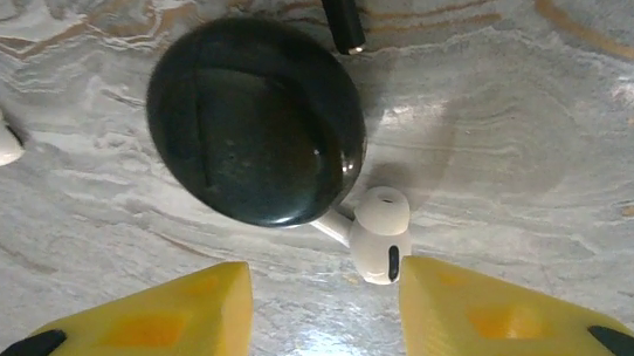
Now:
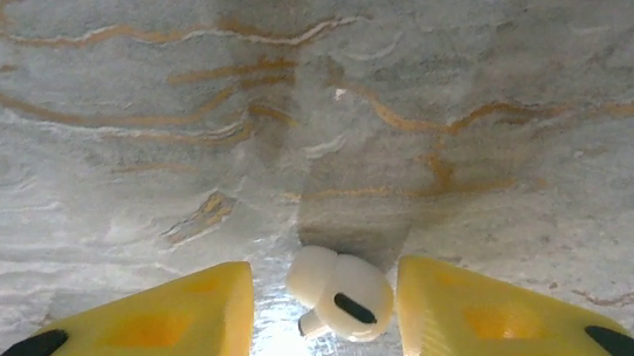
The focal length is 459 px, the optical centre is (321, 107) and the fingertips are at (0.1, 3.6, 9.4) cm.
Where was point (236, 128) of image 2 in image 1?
out of view
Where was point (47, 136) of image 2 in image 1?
[578, 70]
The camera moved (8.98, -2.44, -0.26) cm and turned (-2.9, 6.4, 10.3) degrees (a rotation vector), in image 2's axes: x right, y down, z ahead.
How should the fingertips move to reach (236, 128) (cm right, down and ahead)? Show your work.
Match in image 1: out of view, so can't triangulate
Depth: about 8.2 cm
Right of the camera = (x - centre x) * depth / focal length = (236 - 321) * 8.2 / 459 = -1.5 cm
Down from the camera = (y - centre y) * depth / focal length = (128 - 107) * 8.2 / 459 = 0.4 cm
Offset = (right, down, depth) - fingertips = (-1.5, 0.4, 8.2) - (0.1, 3.6, 9.4) = (-1.6, -3.2, -1.2) cm
Between the fingers? no
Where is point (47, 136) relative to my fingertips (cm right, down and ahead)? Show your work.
Match in image 1: (578, 70)
Lens distortion: small
With the camera's turn undone = (578, 70) rotated by (2.9, -6.4, -10.3) degrees = (504, 10)
Disparity in x = 504 - 47 = 457 px
Pixels from centre = 504 - 321 = 183 px
Depth = (focal length * move right - pixels from centre * move ahead) / disparity = (459 * 8.98 - 183 * (-0.26)) / 457 = (4121.82 - (-47.58)) / 457 = 4169.4 / 457 = 9.1 cm
Right of the camera = (x - centre x) * depth / focal length = (47 - 321) * 9.1 / 459 = -5.4 cm
Down from the camera = (y - centre y) * depth / focal length = (136 - 107) * 9.1 / 459 = 0.6 cm
Offset = (right, down, depth) - fingertips = (-5.4, 0.6, 9.1) - (0.1, 3.6, 9.4) = (-5.5, -3.0, -0.3) cm
Between the fingers? no
